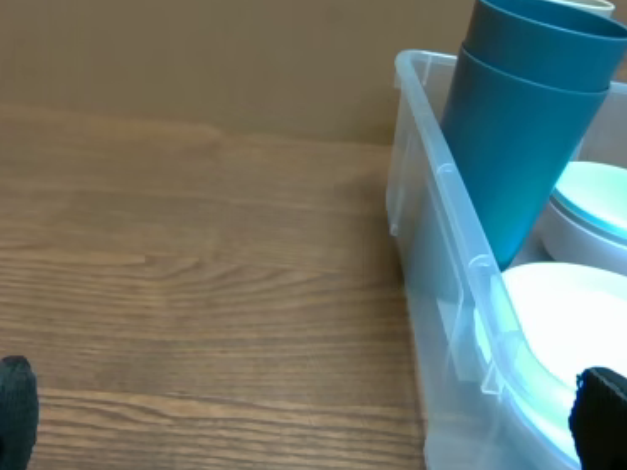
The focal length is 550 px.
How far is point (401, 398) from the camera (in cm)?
31.1
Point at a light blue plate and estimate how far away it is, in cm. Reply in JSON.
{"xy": [607, 196], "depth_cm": 42.8}
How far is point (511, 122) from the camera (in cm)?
31.1
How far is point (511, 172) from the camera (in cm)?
32.9
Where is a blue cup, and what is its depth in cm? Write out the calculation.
Position in the image: (560, 46)
Endpoints: (471, 22), (619, 62)
Size in pixels = √((619 − 471)² + (62 − 22)²) = 153 px
Actual size ≈ 8.1 cm
Distance = focal length × actual size ÷ size in pixels = 550 × 8.1 ÷ 153 = 29.1 cm
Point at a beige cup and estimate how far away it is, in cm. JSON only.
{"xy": [578, 4], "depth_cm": 34.3}
